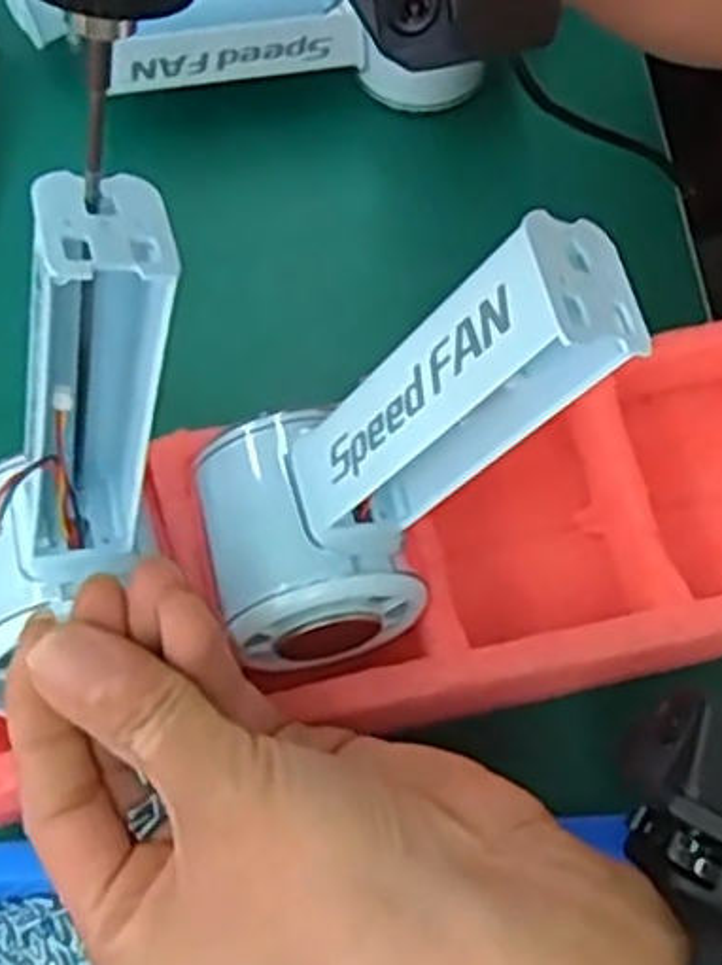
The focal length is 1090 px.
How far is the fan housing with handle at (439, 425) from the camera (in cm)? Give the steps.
Edges: (219, 603), (637, 300)
True size ~ 12.6 cm
Size in the image = sqrt((637 - 219)**2 + (603 - 300)**2) = 516 px
Depth = focal length * true size / size in the image = 1090 * 12.6 / 516 = 26.6 cm
